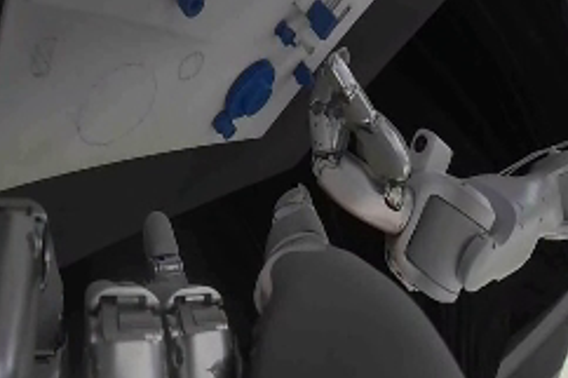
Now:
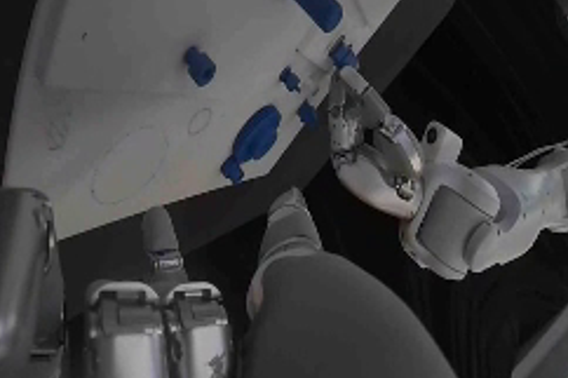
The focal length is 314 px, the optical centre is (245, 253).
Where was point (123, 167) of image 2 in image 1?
[110, 105]
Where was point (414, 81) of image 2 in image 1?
[414, 62]
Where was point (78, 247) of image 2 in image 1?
[64, 189]
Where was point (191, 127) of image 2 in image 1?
[182, 71]
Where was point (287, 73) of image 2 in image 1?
[283, 27]
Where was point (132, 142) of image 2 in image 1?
[120, 78]
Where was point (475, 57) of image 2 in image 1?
[478, 44]
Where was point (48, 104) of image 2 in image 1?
[33, 26]
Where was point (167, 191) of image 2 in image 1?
[157, 139]
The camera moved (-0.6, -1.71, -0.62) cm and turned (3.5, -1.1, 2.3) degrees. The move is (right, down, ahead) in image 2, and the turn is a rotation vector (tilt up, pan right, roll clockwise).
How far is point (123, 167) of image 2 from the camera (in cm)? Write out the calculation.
Match in image 1: (110, 105)
Lens distortion: too large to triangulate
Depth ≈ 20.5 cm
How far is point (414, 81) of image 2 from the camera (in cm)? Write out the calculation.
Match in image 1: (414, 62)
Lens distortion: too large to triangulate
Depth ≈ 123.5 cm
